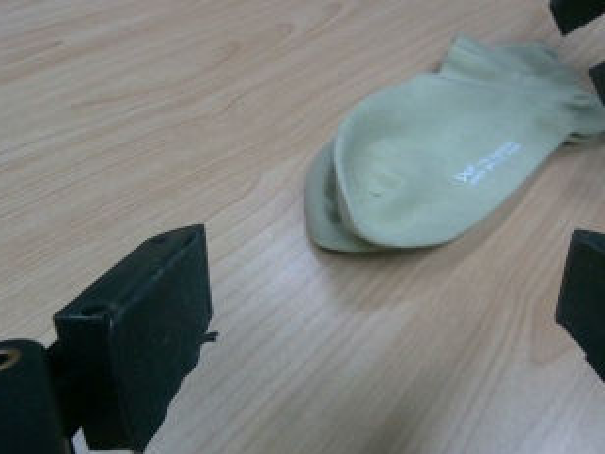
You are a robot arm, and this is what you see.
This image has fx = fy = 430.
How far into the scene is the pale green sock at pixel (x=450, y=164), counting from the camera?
The depth is 0.20 meters.
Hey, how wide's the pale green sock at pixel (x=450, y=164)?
About 0.07 meters across.
